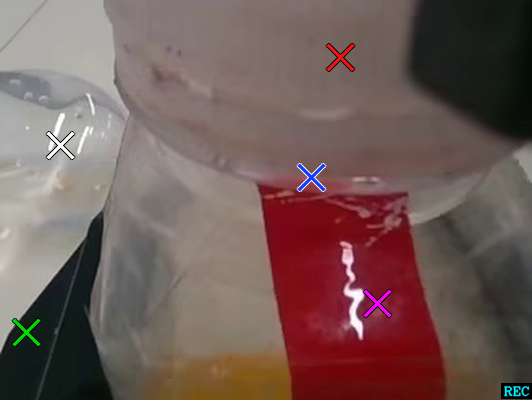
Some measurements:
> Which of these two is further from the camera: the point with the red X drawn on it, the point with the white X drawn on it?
point with the white X drawn on it
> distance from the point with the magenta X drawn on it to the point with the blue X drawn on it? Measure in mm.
12
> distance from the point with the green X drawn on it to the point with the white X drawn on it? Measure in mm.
197
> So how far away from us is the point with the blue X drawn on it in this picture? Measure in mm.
58
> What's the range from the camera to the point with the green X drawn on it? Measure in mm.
64
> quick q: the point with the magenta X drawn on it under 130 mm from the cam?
Yes
